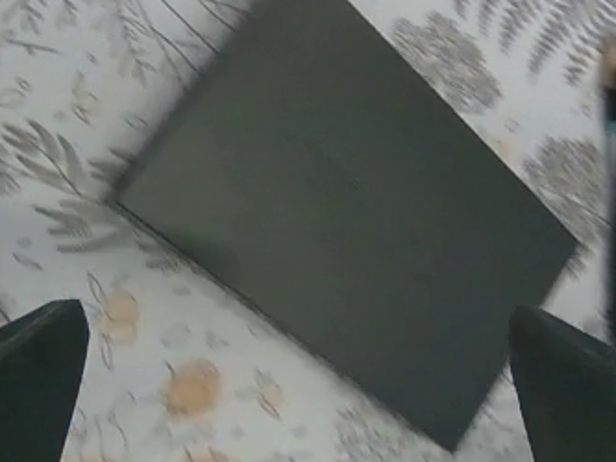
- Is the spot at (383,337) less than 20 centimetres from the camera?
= No.
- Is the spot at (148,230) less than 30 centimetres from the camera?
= Yes.
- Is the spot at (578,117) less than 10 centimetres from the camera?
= No.
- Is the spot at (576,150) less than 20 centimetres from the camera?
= No.
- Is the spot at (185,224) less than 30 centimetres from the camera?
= Yes.
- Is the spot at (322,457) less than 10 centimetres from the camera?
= No.
